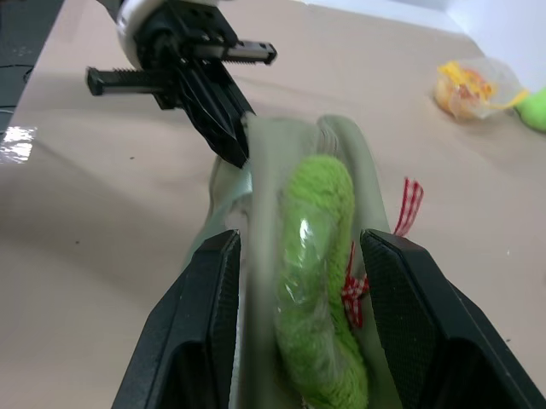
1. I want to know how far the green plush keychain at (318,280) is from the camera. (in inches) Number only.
3.2
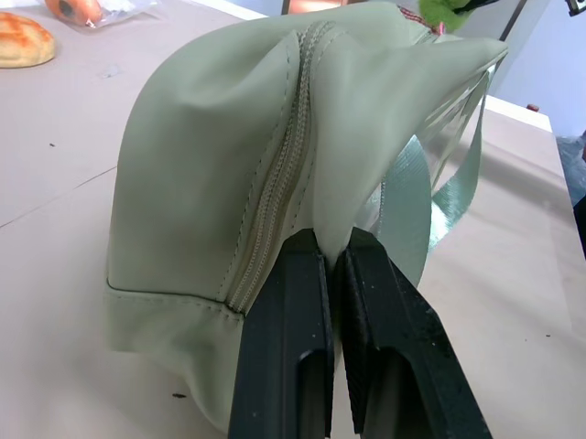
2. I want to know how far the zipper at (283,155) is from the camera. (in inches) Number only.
4.0
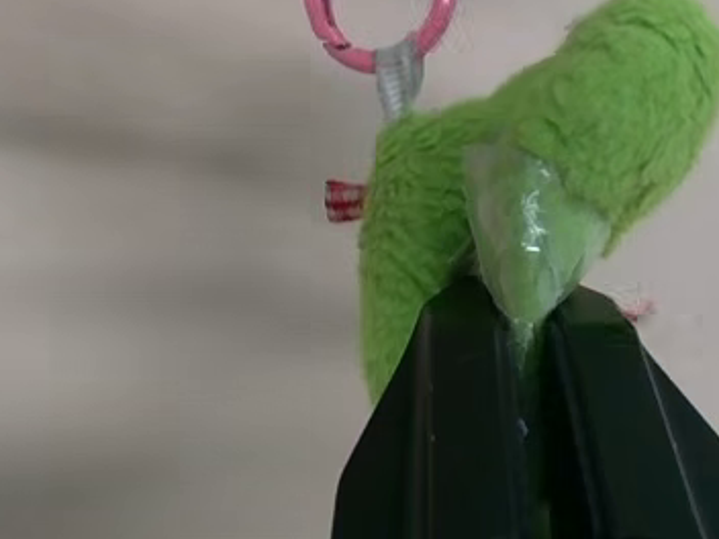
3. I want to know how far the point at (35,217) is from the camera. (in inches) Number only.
7.6
